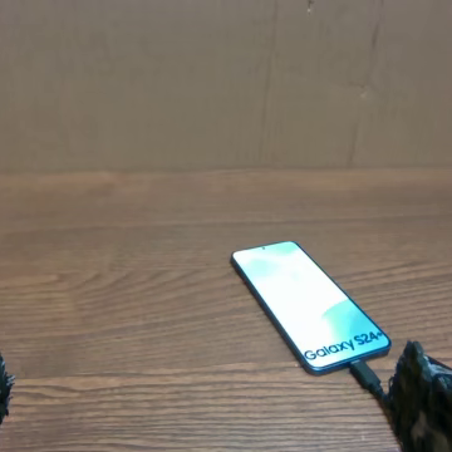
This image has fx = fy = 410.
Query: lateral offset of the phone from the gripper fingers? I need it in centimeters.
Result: Right: 9.7 cm.
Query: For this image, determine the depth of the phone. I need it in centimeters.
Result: Around 32.2 cm.
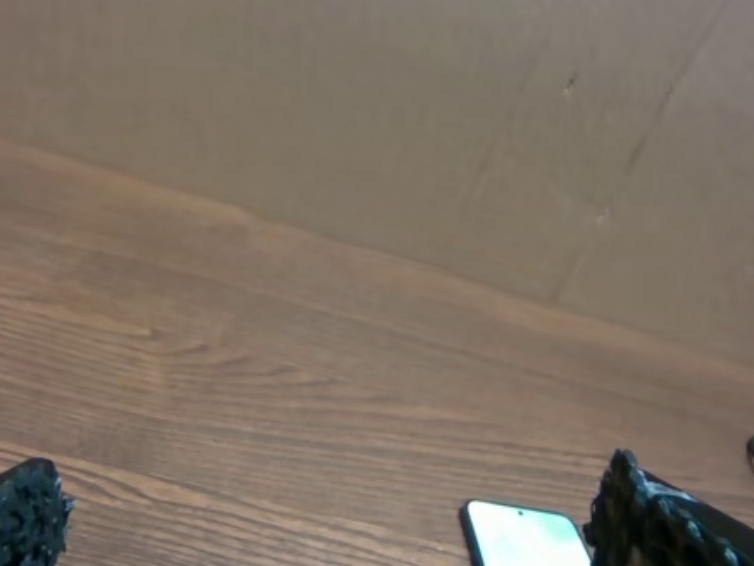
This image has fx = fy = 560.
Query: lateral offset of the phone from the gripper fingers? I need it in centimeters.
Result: Right: 10.9 cm.
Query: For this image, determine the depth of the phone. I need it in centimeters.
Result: Around 31.3 cm.
